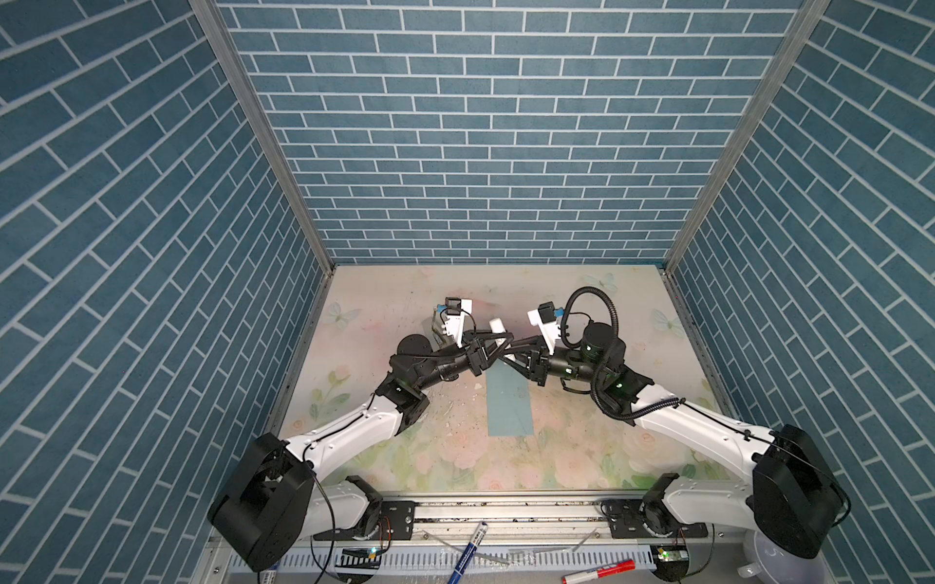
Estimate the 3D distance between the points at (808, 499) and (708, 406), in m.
0.525
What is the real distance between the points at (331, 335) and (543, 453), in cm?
68.5
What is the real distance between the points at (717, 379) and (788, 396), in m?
0.236
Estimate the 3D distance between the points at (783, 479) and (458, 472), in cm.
60.4
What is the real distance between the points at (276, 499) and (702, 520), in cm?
63.2
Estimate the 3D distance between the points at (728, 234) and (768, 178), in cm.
17.2
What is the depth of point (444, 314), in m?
0.661
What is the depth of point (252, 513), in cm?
42.2
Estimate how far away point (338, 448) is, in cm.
48.5
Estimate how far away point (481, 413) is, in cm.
90.7
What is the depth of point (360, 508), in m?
0.624
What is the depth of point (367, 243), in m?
1.208
